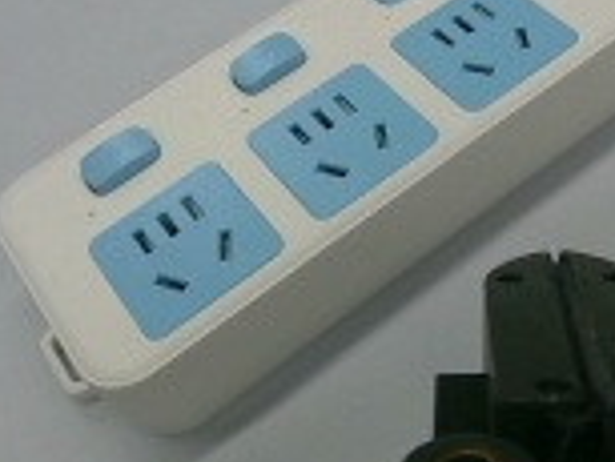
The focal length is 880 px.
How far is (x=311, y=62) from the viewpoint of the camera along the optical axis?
8.71 inches

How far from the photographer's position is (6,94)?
29.5 centimetres

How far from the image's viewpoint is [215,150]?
0.212m

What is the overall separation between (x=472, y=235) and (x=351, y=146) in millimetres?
39

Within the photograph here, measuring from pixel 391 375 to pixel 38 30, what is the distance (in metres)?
0.180

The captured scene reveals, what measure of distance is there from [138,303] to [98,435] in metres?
0.041

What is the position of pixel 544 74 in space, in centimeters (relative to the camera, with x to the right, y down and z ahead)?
(5.5, -3.7, 19.8)

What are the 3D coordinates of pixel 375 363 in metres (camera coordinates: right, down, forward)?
(0.016, 0.031, 0.204)

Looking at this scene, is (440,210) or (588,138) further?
(588,138)

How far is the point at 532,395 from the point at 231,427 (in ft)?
0.443

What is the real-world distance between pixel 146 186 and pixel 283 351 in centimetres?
4.9

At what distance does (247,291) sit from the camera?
0.615 feet

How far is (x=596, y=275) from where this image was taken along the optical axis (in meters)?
0.116

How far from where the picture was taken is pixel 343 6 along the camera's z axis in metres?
0.230

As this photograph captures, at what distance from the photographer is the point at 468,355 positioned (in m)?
0.198

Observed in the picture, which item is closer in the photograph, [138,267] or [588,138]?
[138,267]

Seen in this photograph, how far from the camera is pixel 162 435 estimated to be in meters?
0.210

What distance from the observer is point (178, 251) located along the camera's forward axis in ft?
0.649

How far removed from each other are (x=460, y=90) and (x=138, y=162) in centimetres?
7.6

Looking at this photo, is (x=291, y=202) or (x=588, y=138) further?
(x=588, y=138)

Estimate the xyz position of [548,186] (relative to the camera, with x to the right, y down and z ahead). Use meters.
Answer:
(0.062, -0.011, 0.217)
